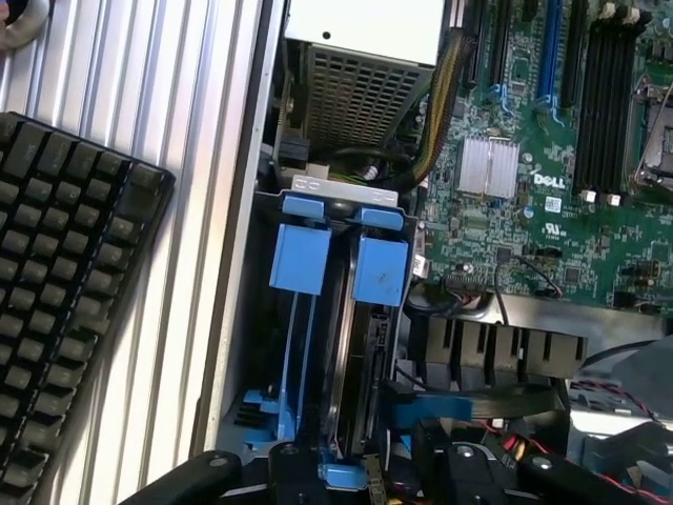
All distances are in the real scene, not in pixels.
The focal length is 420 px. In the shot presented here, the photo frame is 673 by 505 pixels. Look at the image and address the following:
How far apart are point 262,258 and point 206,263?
152mm

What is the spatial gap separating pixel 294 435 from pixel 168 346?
0.563ft

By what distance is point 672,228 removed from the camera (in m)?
0.33

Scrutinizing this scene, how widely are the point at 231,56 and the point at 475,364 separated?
0.29m

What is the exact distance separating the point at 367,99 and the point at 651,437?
0.681 feet

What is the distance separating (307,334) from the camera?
0.20 metres

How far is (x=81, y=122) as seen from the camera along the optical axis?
1.031 ft

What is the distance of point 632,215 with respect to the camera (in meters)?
0.33

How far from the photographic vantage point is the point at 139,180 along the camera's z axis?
0.933 ft

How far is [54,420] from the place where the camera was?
0.27 metres

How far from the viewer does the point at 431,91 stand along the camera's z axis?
23.7 centimetres

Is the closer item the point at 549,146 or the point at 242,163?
the point at 242,163

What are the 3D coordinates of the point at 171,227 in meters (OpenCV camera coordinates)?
(-0.126, -0.023, 0.318)

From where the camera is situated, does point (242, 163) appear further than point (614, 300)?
No

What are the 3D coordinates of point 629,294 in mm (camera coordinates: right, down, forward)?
(224, 28, 313)

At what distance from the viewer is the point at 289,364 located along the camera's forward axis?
19.3 cm

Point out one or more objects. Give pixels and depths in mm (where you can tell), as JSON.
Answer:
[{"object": "blue flat wire", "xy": [432, 405]}, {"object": "black keyboard", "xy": [63, 304], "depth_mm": 278}, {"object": "disk", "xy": [359, 389], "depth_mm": 173}]
